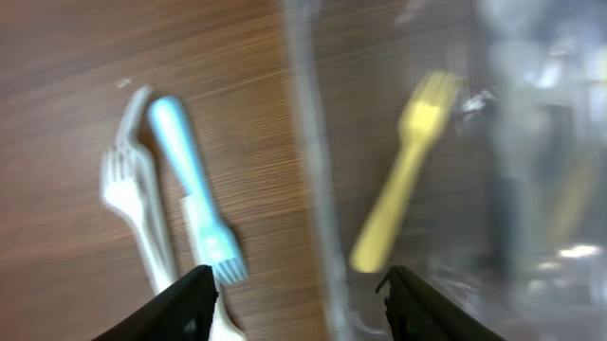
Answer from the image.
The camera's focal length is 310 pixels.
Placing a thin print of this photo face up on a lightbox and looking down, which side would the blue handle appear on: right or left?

left

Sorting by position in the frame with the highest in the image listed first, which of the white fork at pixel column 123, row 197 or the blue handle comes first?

the blue handle

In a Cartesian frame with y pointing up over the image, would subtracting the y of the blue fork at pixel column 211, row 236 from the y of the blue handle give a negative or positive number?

positive

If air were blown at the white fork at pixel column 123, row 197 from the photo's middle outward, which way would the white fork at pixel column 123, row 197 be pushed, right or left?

left

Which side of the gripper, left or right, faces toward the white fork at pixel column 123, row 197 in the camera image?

left

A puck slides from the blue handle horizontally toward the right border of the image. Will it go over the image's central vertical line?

yes

